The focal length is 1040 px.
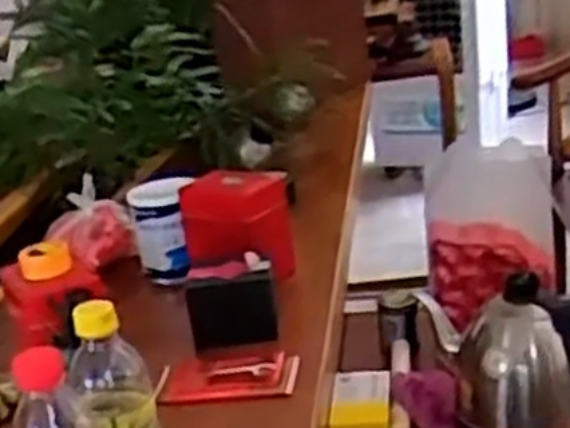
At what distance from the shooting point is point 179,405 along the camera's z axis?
3.465ft

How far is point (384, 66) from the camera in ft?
9.480

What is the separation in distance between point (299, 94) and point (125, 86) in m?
0.353

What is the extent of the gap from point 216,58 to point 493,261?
975mm

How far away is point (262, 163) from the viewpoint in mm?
1924

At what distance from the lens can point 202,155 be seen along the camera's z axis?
2.095 m

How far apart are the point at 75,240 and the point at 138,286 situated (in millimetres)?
131

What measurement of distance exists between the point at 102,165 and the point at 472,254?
0.997 m

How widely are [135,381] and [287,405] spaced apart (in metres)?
0.273

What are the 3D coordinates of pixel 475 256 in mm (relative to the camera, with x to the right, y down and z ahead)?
(216, 48, 1181)

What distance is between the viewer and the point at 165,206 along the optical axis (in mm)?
1389

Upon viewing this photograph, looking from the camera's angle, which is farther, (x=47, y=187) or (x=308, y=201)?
(x=47, y=187)

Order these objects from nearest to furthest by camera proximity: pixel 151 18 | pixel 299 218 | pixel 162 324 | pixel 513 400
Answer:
pixel 513 400
pixel 162 324
pixel 299 218
pixel 151 18

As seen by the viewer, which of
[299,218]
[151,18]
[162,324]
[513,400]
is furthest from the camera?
[151,18]

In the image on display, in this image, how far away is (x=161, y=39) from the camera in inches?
76.98

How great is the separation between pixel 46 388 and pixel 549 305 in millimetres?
516

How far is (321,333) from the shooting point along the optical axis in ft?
3.828

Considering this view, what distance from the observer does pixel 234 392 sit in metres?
1.061

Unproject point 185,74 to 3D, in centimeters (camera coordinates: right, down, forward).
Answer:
(-19.1, -26.6, 202.7)

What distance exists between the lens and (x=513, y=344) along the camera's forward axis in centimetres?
102.3

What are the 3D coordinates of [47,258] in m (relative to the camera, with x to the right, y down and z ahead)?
(-0.249, 0.047, 1.086)

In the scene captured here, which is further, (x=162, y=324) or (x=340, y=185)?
(x=340, y=185)
